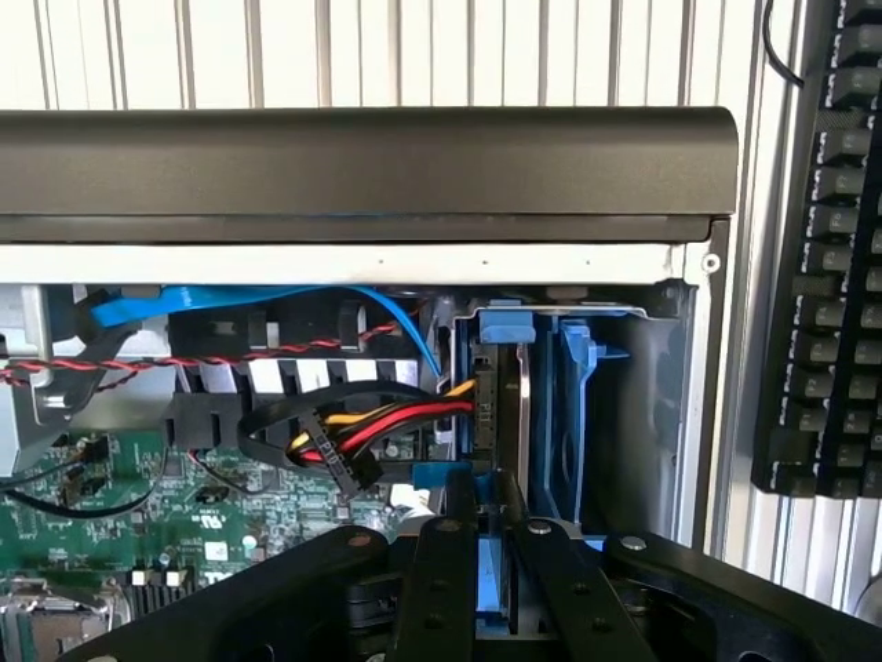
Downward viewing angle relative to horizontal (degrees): 81
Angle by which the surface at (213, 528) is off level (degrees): 1
